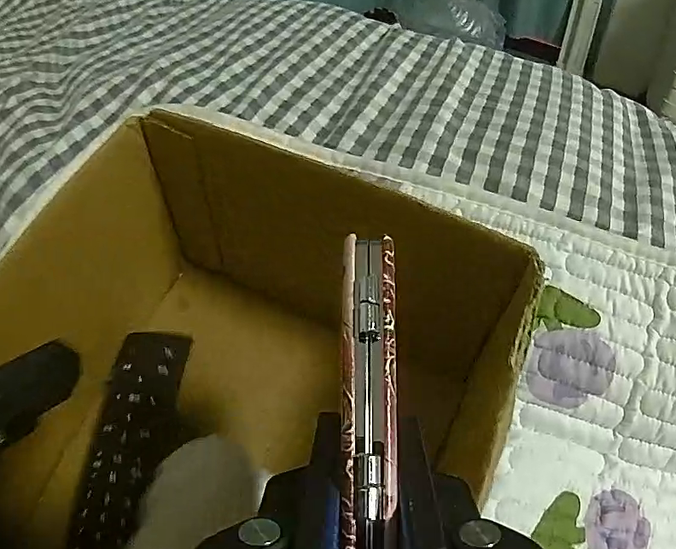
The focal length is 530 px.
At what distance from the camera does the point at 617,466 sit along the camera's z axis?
242 millimetres

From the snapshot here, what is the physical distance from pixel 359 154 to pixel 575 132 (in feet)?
0.522

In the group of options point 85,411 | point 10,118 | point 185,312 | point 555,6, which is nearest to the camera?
point 85,411

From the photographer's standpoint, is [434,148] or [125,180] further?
[434,148]

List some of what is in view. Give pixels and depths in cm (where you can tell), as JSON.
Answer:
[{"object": "thin pink patterned case", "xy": [367, 387], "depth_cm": 10.0}, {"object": "white bottle", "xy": [195, 479]}]

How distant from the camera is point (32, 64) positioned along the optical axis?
371 mm

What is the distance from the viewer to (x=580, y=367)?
0.830 feet

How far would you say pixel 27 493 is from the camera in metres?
0.214

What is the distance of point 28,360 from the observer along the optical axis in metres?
0.123

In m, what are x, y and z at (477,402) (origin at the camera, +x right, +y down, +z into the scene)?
(0.054, 0.050, 0.196)

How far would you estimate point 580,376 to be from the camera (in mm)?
252

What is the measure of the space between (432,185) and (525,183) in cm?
5.9

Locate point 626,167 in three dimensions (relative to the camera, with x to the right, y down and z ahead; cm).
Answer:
(20.2, -7.7, 32.6)

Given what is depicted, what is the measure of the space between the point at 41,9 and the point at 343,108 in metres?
0.516

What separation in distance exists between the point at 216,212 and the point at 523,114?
23.6 centimetres

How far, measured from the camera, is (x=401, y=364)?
269 mm

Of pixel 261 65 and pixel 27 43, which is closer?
pixel 261 65

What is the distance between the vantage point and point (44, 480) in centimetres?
22.6
